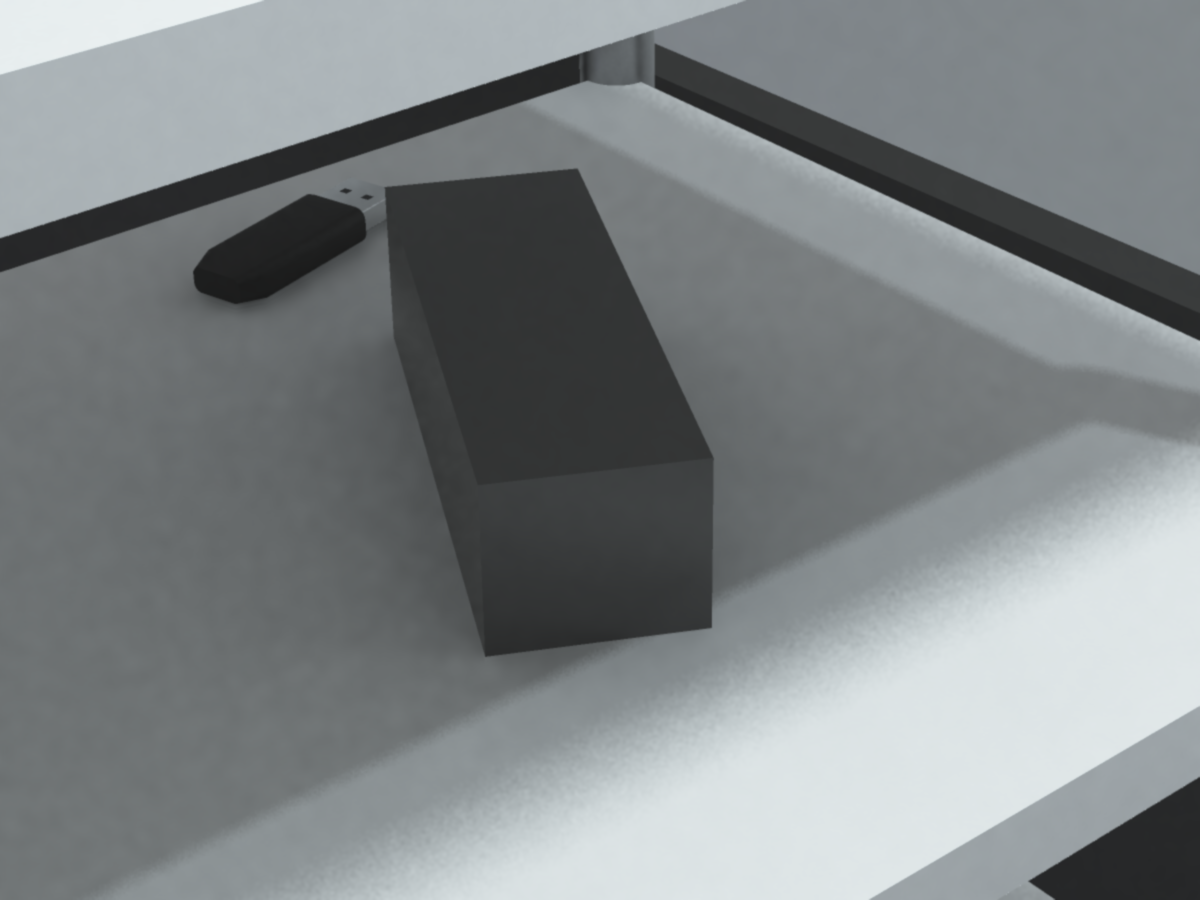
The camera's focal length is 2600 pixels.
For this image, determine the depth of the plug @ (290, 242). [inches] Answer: It's 19.1 in away.
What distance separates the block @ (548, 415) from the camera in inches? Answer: Close to 15.1 in.
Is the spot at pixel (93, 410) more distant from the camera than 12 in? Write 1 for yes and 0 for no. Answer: 1
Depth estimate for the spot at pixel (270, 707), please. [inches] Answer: Somewhere near 14.6 in.
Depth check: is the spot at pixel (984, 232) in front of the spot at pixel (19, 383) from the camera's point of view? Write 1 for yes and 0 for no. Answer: 0
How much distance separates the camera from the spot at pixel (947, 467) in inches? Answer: About 16.8 in from the camera.
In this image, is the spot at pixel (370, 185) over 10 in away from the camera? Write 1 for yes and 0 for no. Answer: 1
